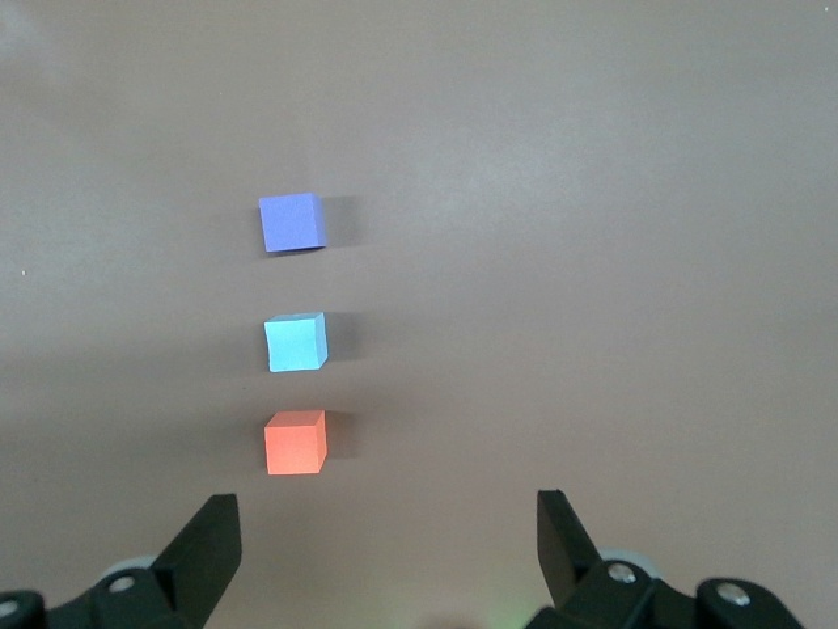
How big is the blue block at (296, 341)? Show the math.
Physical size ≈ 6.5 cm
Endpoints: (267, 345), (325, 339)
Apparent size = √((325 - 267)² + (345 - 339)²) = 58 px
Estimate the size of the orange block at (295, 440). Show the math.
Physical size ≈ 7.5 cm
Endpoints: (294, 412), (297, 474)
Apparent size = √((297 - 294)² + (474 - 412)²) = 62 px
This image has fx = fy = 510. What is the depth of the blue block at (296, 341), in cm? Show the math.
Depth = focal length · physical size / apparent size = 510 · 6.5 / 58 = 57.2 cm
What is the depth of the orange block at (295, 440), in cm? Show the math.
Depth = focal length · physical size / apparent size = 510 · 7.5 / 62 = 61.7 cm
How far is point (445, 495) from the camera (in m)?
0.676
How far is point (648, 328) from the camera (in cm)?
64.6
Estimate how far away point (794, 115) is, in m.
0.610
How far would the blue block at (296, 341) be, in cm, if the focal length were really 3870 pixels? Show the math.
Depth = focal length · physical size / apparent size = 3870 · 6.5 / 58 = 433.7 cm
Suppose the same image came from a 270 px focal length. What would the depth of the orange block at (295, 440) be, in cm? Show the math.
Depth = focal length · physical size / apparent size = 270 · 7.5 / 62 = 32.7 cm
